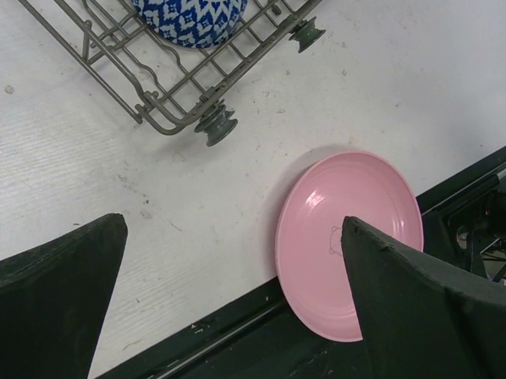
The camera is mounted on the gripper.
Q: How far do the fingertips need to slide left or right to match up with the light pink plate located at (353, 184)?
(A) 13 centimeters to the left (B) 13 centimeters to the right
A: B
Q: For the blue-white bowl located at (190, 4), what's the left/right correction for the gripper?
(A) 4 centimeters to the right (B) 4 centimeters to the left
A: B
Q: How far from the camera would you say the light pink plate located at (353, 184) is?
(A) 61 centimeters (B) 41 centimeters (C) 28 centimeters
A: B
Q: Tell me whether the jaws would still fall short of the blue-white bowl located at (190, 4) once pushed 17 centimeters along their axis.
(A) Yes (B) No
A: A
